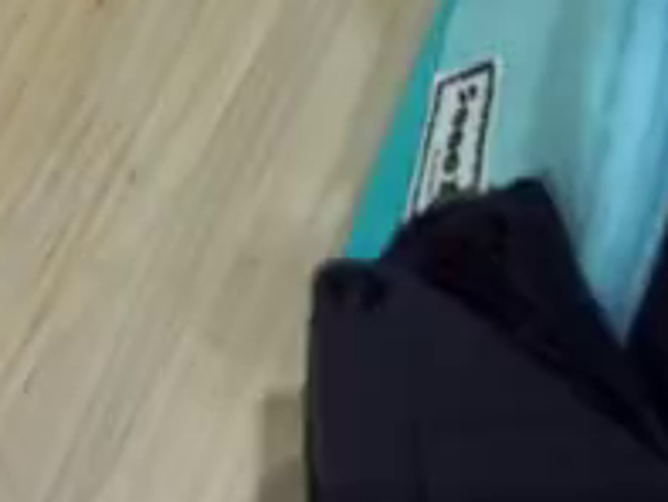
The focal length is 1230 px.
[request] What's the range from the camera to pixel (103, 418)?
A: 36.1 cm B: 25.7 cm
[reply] B
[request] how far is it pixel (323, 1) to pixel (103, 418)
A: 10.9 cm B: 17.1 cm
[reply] A
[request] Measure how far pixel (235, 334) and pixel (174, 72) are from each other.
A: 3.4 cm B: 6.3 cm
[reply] B
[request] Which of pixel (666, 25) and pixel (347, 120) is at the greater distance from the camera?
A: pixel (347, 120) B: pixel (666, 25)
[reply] A
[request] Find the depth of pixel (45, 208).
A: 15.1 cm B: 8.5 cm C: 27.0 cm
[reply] C
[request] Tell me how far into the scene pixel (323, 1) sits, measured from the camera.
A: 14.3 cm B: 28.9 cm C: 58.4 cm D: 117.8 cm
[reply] B
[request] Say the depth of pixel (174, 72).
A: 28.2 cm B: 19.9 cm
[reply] A
